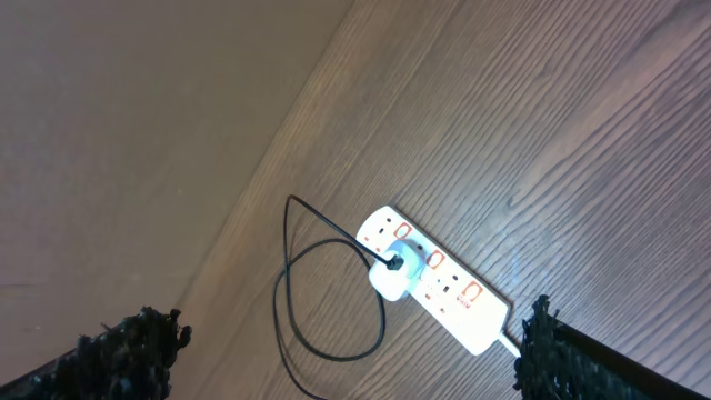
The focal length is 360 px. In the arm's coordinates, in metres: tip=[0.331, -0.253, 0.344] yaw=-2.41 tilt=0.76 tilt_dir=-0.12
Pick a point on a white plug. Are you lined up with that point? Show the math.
White plug: pixel (393, 282)
Spot straight below the gripper: (527, 263)
Error right in the image ~ -0.136 m
Error up in the image ~ -0.024 m
Image right, in the arm's axes = (cos(yaw), sin(yaw)) = (cos(-2.41), sin(-2.41)) = (-0.744, -0.668)
Image up, in the arm's axes = (-sin(yaw), cos(yaw)) = (0.668, -0.744)
Move = error right * image right + error up * image up = -0.136 * (-0.744, -0.668) + (-0.024) * (0.668, -0.744) = (0.085, 0.109) m
New position = tip + move = (0.331, -0.253) + (0.085, 0.109) = (0.416, -0.144) m
Length of the move = sqrt(0.085**2 + 0.109**2) = 0.138 m
Lined up (within 0.02 m)? 0.138 >= 0.02, so no
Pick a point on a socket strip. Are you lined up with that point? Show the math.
Socket strip: pixel (468, 307)
Spot straight below the gripper: (527, 263)
Error right in the image ~ -0.059 m
Error up in the image ~ -0.049 m
Image right, in the arm's axes = (cos(yaw), sin(yaw)) = (cos(-2.41), sin(-2.41)) = (-0.744, -0.668)
Image up, in the arm's axes = (-sin(yaw), cos(yaw)) = (0.668, -0.744)
Move = error right * image right + error up * image up = -0.059 * (-0.744, -0.668) + (-0.049) * (0.668, -0.744) = (0.011, 0.076) m
New position = tip + move = (0.331, -0.253) + (0.011, 0.076) = (0.342, -0.177) m
Length of the move = sqrt(0.011**2 + 0.076**2) = 0.077 m
Lined up (within 0.02 m)? 0.077 >= 0.02, so no
